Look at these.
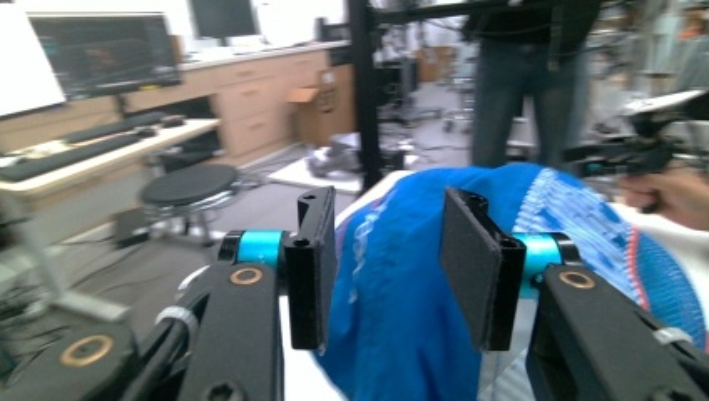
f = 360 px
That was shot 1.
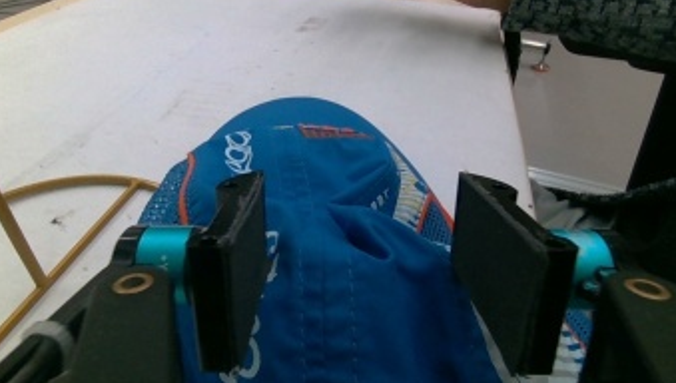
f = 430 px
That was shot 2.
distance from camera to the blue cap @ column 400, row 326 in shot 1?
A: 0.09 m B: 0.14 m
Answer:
B
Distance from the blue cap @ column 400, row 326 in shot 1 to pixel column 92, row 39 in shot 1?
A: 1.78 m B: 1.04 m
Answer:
A
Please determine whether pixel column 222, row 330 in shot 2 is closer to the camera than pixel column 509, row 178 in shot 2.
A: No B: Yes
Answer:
B
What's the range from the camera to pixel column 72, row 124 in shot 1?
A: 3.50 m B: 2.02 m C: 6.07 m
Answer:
B
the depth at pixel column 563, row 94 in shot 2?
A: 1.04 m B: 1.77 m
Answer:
B
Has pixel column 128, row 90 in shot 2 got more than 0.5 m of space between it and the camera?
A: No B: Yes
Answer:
A
